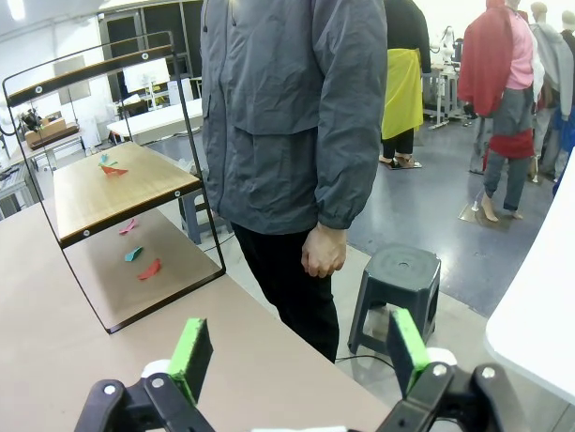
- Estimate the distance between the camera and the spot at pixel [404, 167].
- 293.2 cm
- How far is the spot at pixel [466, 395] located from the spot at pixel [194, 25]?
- 744.7 cm
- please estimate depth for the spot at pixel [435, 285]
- 119.9 cm
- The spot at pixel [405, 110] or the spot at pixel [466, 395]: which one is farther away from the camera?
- The spot at pixel [405, 110]
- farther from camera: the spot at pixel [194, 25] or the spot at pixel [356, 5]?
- The spot at pixel [194, 25]
